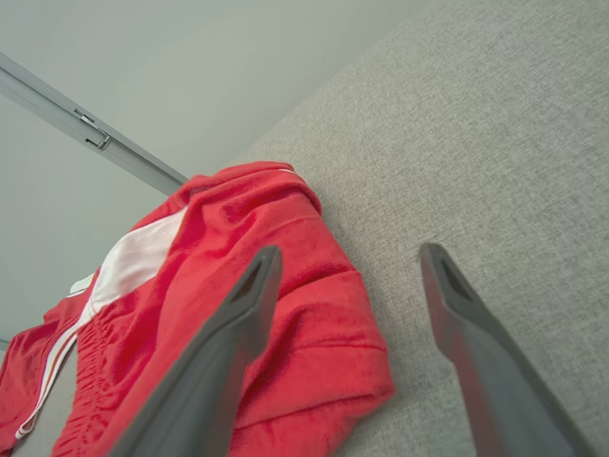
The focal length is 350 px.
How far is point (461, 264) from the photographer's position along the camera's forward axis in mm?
134

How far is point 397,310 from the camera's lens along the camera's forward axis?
0.14 m

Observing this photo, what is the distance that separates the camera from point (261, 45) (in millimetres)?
575

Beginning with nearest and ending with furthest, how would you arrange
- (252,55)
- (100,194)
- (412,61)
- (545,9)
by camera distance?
(545,9) < (412,61) < (252,55) < (100,194)

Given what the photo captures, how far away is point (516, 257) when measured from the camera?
0.400 ft

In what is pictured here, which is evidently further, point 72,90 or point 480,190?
point 72,90

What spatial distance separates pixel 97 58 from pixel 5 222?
0.48m

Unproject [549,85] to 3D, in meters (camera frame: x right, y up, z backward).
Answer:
(0.109, 0.064, -0.145)

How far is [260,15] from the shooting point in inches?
21.30

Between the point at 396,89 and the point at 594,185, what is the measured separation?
13.7 centimetres

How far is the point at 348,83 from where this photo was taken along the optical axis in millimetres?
269

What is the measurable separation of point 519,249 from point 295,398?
9.7 cm

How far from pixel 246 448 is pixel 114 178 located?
2.471 feet

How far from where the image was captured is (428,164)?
170mm

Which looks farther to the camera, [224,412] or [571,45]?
[571,45]

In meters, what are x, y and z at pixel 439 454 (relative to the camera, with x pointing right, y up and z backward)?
(0.044, -0.075, -0.112)

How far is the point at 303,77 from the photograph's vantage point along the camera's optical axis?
616 millimetres

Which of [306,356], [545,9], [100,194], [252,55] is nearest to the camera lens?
[306,356]

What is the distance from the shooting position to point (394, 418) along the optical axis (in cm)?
12.6

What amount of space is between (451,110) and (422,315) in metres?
0.11

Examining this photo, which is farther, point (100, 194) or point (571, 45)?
point (100, 194)

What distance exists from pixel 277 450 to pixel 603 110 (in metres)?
0.18

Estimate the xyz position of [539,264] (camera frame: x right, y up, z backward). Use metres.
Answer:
(0.082, -0.013, -0.116)
